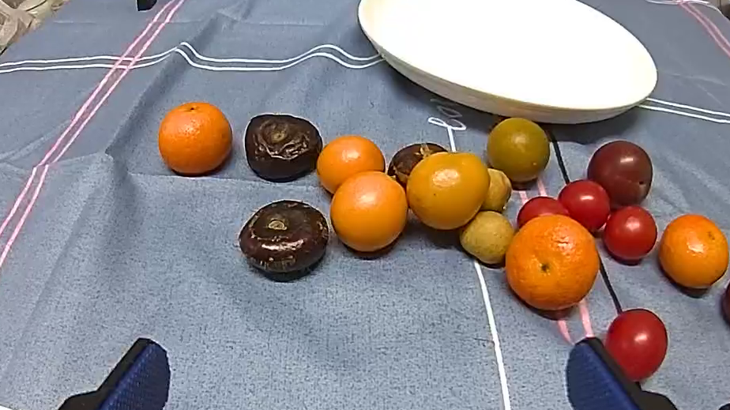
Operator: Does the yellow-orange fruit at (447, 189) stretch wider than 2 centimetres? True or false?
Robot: true
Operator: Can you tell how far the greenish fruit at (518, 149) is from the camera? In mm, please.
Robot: around 266 millimetres
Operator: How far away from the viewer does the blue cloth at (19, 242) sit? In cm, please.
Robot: around 23.5 centimetres
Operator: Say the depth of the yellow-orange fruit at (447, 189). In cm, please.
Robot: around 22.6 centimetres
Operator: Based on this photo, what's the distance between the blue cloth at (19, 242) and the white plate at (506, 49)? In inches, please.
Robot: around 15.8 inches
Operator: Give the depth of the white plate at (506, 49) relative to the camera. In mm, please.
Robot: around 397 millimetres
